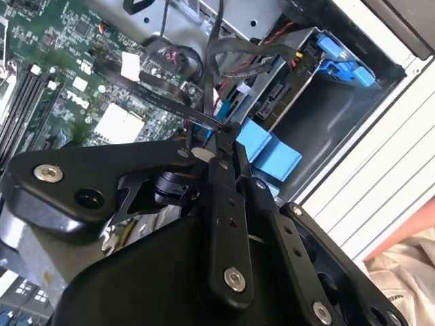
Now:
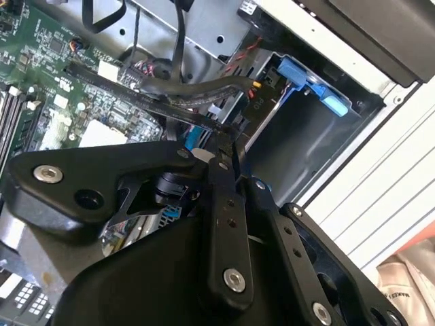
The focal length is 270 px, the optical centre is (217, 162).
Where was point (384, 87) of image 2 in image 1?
[406, 59]
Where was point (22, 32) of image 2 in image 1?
[48, 13]
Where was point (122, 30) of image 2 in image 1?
[146, 19]
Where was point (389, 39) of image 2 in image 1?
[414, 16]
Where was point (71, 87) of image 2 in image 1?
[91, 70]
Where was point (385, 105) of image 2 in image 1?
[405, 75]
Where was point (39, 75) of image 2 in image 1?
[61, 56]
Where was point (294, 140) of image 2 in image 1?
[312, 120]
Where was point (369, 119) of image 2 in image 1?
[390, 89]
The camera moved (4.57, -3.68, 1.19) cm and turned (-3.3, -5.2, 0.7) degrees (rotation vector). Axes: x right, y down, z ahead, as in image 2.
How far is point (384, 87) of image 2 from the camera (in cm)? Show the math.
Match in image 1: (406, 59)
Lens distortion: small
Without the rotation = (406, 59) rotated by (3.3, 5.2, -0.7) degrees = (449, 30)
Parallax in x = 449 - 384 = 65 px
Pixels from centre = 449 - 217 = 232 px
Depth = (focal length × move right - pixels from centre × move ahead) / parallax = (270 × 4.57 - 232 × 1.19) / 65 = (1233.9 - 276.08) / 65 = 957.82 / 65 = 14.7 cm
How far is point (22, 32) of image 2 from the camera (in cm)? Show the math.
Match in image 1: (48, 13)
Lens distortion: small
Without the rotation = (48, 13) rotated by (3.3, 5.2, -0.7) degrees = (74, 2)
Parallax in x = 74 - 22 = 52 px
Pixels from centre = 74 - 217 = -143 px
Depth = (focal length × move right - pixels from centre × move ahead) / parallax = (270 × 4.57 - (-143) × 1.19) / 52 = (1233.9 - (-170.17)) / 52 = 1404.07 / 52 = 27.0 cm
